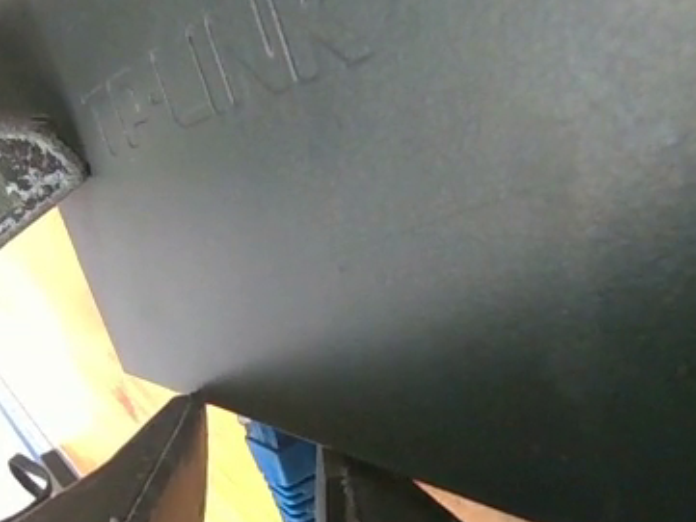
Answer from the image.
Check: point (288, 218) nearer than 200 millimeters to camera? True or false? True.
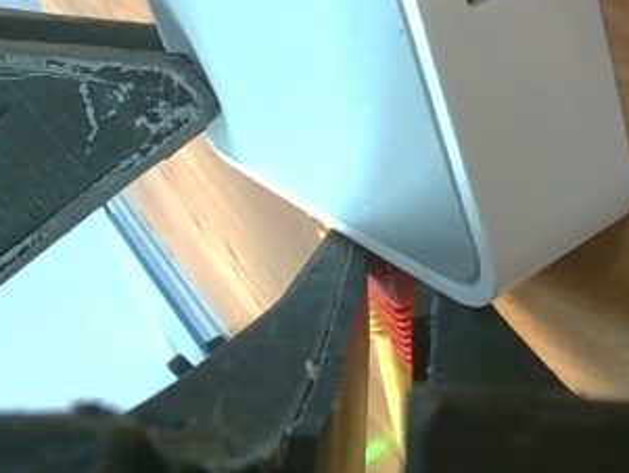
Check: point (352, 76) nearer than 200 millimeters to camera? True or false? True.
